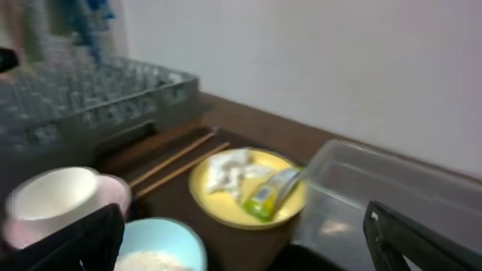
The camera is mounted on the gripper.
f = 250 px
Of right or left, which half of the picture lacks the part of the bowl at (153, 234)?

right

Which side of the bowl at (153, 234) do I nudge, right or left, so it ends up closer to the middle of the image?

left

